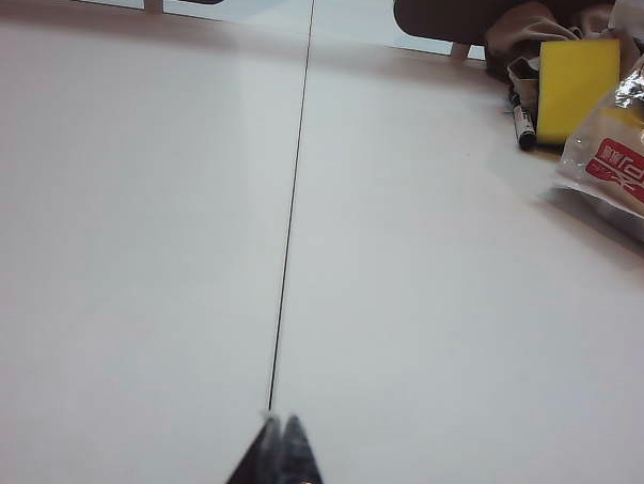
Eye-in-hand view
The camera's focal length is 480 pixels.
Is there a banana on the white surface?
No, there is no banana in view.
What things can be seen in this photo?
A white table, a yellow sponge, a marker, a plastic bag, brownish fabric, dark chair parts and gripper tips.
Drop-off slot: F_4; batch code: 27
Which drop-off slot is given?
The drop-off slot is F_4.
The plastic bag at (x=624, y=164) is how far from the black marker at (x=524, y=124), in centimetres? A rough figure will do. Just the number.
14
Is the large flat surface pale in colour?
Yes, it's white.
